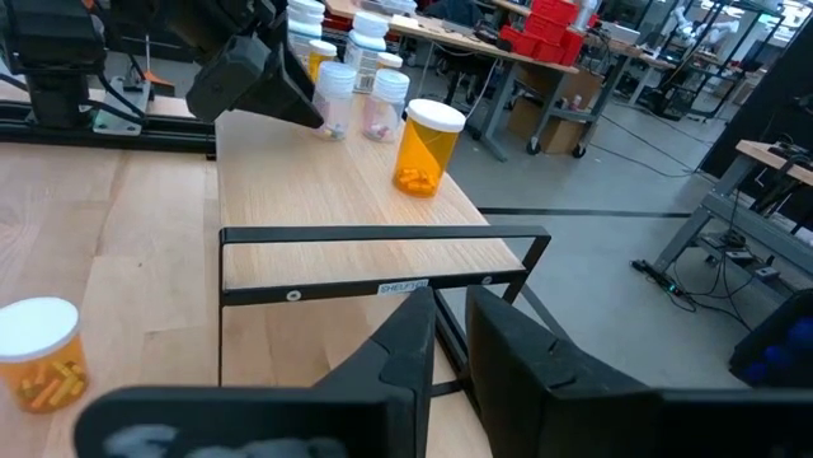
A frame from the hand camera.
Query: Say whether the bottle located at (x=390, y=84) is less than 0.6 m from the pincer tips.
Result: yes
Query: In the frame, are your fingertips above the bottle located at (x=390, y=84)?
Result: No.
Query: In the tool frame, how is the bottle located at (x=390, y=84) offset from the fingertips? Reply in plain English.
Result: The fingertips will meet the bottle located at (x=390, y=84) after a gripper-frame move of 0.027 m left, 0.049 m up and 0.299 m forward.
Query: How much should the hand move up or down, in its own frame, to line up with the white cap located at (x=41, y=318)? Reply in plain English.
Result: The up/down move of the end effector in its own frame that lines it up with the white cap located at (x=41, y=318) is 0.083 m down.
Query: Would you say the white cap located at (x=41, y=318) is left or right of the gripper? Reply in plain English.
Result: To grasp the white cap located at (x=41, y=318), the jaws have to slide left.
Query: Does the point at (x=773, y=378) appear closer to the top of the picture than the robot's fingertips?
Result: No.
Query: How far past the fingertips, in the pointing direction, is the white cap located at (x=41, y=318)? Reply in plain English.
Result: Counting only the direction the gripper points, the white cap located at (x=41, y=318) is ahead of the jaw tips by 0.120 m.
